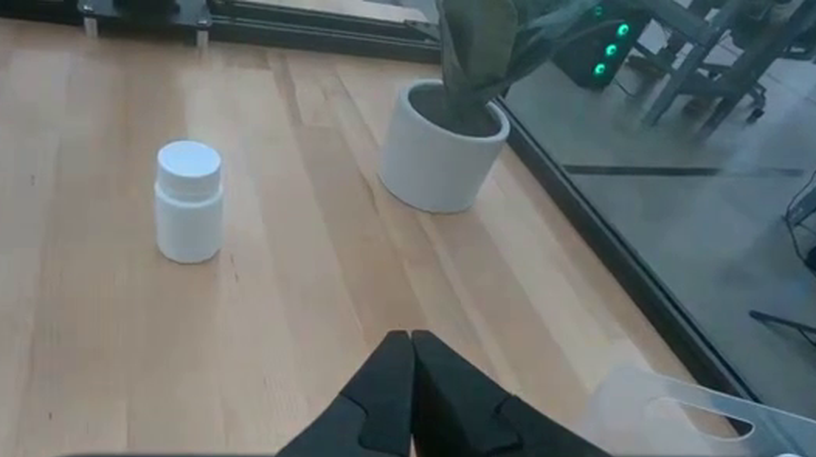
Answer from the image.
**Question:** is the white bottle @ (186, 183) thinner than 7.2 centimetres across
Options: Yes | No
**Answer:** Yes

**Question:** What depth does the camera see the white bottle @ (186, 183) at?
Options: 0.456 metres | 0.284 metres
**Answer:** 0.284 metres

